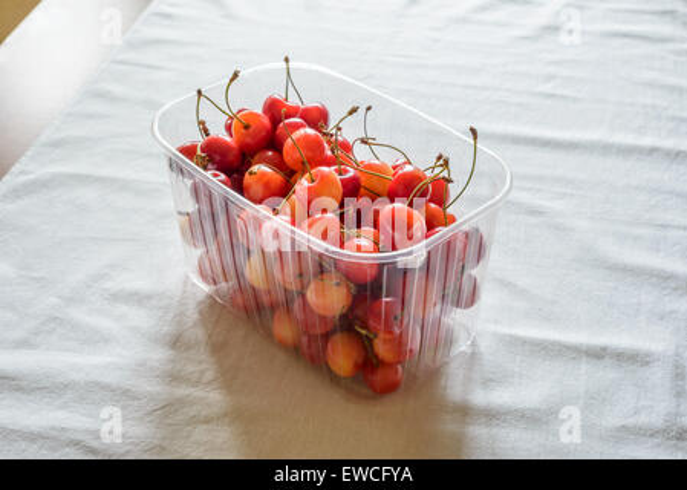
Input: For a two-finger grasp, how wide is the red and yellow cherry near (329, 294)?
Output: The real width of the red and yellow cherry near (329, 294) is roughly 0.8 in.
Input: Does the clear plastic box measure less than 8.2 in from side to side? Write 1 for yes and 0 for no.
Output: 1
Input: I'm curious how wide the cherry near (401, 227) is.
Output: To fit around the cherry near (401, 227), the fingers should spread 0.8 in.
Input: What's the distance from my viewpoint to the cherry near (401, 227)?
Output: The cherry near (401, 227) sits 18.1 in from the camera.
